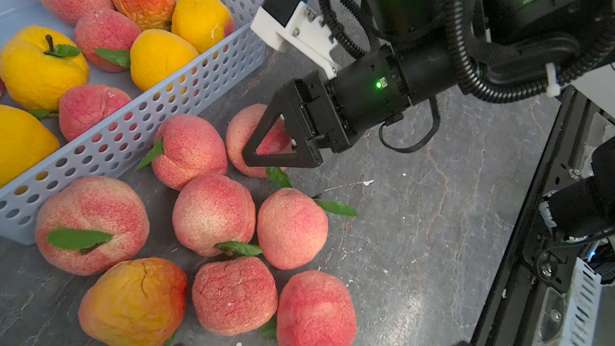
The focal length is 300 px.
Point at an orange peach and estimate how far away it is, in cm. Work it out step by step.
Location: (213, 208)
Endpoints: (197, 176), (224, 242)
Apparent size = √((224 − 197)² + (242 − 176)²) = 71 px
Actual size ≈ 5.7 cm
Depth = focal length × actual size ÷ apparent size = 300 × 5.7 ÷ 71 = 24.1 cm
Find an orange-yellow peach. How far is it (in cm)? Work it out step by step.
Location: (133, 304)
Endpoints: (96, 282), (180, 324)
Apparent size = √((180 − 96)² + (324 − 282)²) = 94 px
Actual size ≈ 6.5 cm
Depth = focal length × actual size ÷ apparent size = 300 × 6.5 ÷ 94 = 20.7 cm
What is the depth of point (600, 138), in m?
0.536
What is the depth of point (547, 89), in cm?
19.9
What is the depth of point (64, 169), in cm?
23.4
